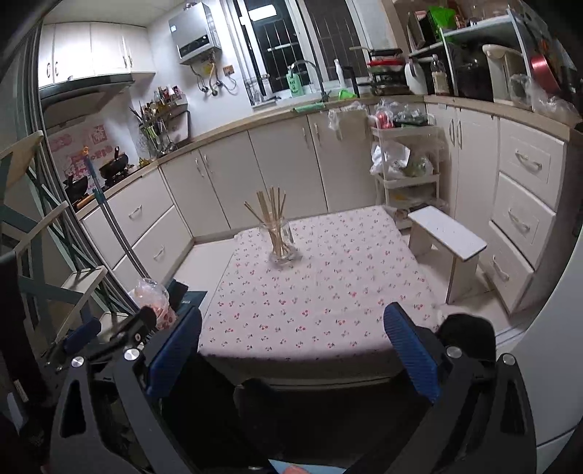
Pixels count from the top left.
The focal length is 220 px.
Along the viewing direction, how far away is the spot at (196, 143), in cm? 133.8 cm.
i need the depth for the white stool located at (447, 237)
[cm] 74.3 cm.
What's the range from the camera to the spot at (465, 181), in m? 0.850 m.
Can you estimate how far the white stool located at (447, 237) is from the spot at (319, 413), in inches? 31.5 in.
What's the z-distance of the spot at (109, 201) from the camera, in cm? 97.8 cm.
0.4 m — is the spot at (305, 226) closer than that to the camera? No.
